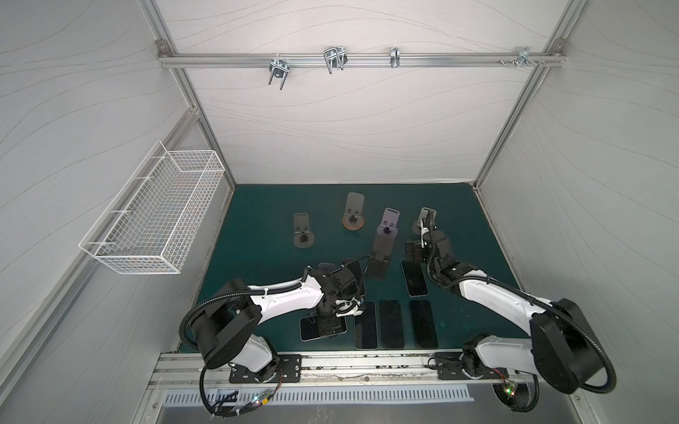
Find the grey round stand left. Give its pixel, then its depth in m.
(303, 239), 1.059 m
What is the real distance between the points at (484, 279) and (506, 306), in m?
0.070
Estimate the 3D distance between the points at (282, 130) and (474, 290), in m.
0.884
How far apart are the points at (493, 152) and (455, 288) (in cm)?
75.8
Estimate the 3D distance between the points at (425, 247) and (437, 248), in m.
0.035
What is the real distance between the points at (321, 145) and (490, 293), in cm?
83.4
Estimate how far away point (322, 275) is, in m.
0.646
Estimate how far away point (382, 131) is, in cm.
106.1
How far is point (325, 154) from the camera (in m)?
1.151
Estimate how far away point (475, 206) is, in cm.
118.6
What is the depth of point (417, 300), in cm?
88.4
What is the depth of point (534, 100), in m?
0.931
